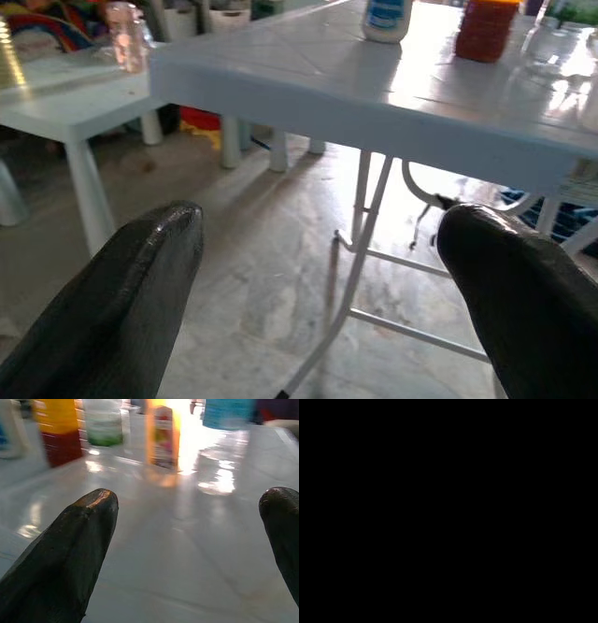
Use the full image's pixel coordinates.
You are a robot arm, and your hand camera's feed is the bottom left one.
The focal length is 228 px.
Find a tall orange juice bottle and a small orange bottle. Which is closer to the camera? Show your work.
Tall orange juice bottle: pixel (56, 405), depth: about 34.2 cm
Small orange bottle: pixel (163, 419), depth: about 30.0 cm
Depths: 30.0 < 34.2
Answer: small orange bottle
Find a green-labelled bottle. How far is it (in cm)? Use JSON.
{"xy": [102, 408], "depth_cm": 31.8}
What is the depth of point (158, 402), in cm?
29.3
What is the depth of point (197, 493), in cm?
31.1
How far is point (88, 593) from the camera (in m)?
0.074
